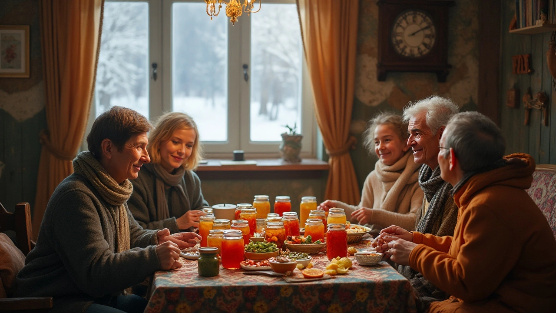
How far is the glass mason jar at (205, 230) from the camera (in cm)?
216.2
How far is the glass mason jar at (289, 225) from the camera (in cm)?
224.2
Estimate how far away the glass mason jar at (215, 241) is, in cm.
198.0
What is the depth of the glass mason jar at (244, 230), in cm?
203.9
